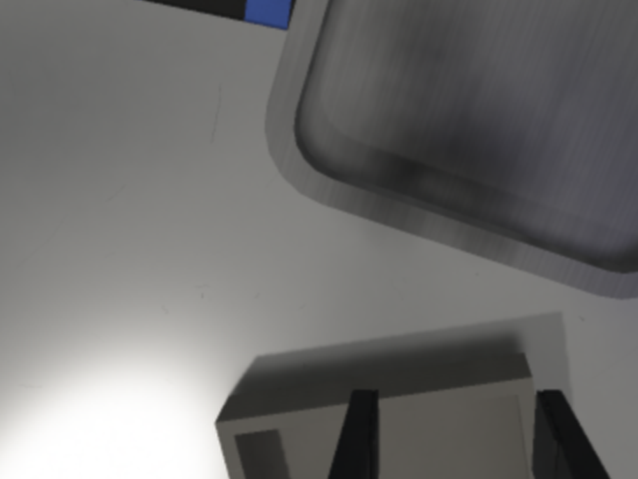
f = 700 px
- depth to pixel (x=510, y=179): 186mm.
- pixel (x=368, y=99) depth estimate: 185mm.
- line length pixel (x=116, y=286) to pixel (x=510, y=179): 119mm.
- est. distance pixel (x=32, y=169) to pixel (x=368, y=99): 97mm.
